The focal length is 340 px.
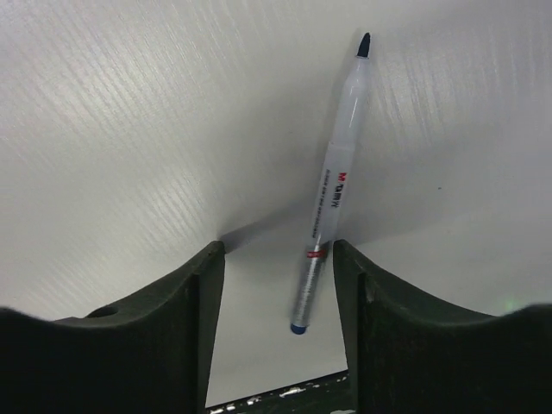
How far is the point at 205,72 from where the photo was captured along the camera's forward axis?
0.111 metres

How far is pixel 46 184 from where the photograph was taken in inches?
5.15

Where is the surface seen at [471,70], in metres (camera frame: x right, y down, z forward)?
(0.064, -0.048, 0.113)

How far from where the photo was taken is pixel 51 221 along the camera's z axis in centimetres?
14.0

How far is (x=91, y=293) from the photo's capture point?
16.2cm

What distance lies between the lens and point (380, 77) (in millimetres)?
114

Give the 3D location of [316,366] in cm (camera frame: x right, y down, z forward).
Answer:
(2.1, 9.1, 19.8)

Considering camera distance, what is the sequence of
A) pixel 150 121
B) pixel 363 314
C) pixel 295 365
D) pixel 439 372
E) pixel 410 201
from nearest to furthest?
pixel 439 372 < pixel 363 314 < pixel 150 121 < pixel 410 201 < pixel 295 365

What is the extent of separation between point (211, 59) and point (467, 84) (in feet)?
0.286

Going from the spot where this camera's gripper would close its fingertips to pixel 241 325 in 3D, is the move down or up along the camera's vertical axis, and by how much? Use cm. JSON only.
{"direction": "down", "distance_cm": 4.4}

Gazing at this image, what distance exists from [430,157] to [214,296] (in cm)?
9.8

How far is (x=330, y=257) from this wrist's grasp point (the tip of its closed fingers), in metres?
0.025

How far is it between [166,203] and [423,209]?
0.107 meters

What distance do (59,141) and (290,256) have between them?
4.00 inches

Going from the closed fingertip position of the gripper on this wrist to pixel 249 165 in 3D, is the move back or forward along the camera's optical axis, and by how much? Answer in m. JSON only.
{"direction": "back", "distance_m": 0.020}

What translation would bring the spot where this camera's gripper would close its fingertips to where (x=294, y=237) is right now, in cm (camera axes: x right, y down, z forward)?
(0.7, -0.4, -0.2)

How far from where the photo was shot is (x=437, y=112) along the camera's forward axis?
121 mm

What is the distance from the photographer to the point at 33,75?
110 millimetres

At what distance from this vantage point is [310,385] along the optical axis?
207mm

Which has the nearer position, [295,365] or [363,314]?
[363,314]

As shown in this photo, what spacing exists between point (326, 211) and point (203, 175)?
0.052 metres

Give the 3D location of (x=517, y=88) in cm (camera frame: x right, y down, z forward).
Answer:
(8.3, -4.3, 11.7)

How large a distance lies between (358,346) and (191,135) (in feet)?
0.300

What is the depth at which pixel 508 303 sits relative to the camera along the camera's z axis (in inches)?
6.87

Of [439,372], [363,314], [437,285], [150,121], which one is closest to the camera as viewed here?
[439,372]

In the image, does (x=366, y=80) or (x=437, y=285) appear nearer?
(x=366, y=80)
